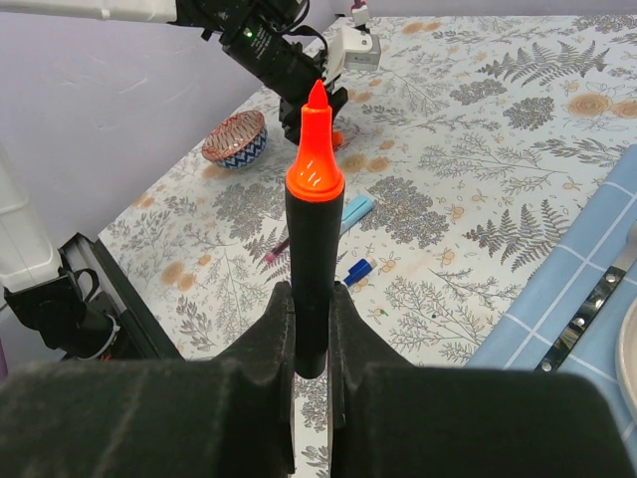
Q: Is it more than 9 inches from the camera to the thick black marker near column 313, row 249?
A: no
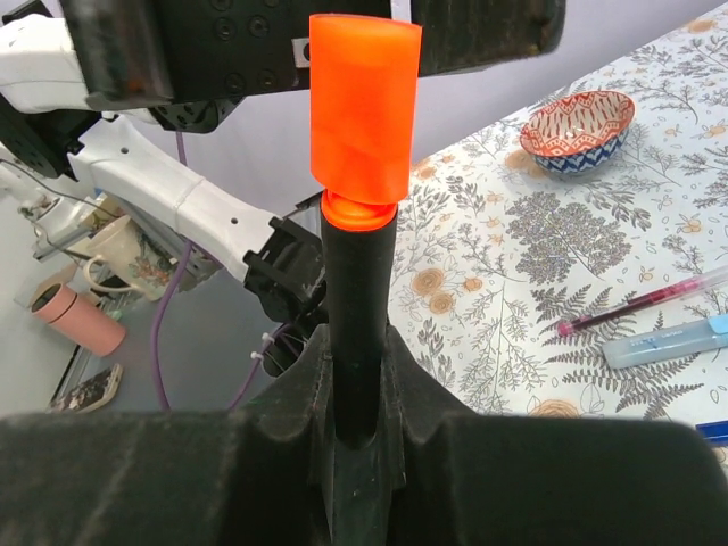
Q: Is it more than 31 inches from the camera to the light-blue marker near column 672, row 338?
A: no
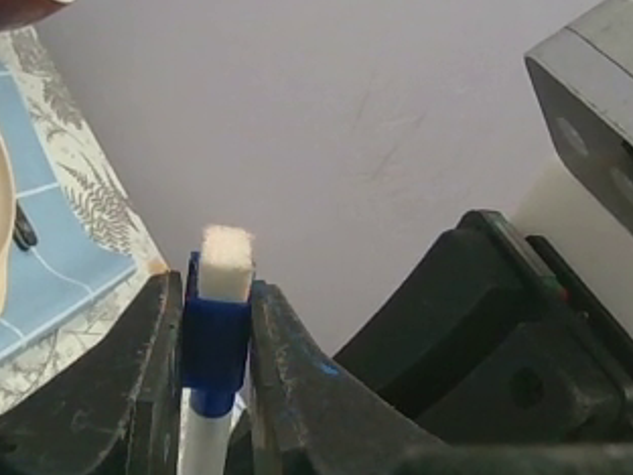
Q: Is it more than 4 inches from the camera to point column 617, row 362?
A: yes
